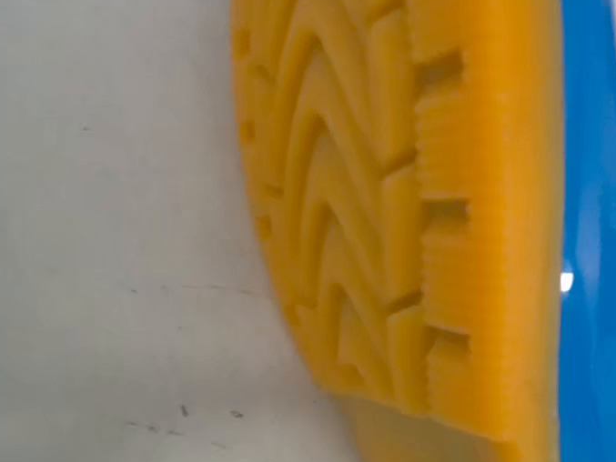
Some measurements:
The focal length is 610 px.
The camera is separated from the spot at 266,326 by 6 inches.
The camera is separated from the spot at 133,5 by 6 inches.
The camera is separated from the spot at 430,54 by 3 inches.
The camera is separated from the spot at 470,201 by 3 inches.
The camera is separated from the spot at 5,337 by 5 inches.
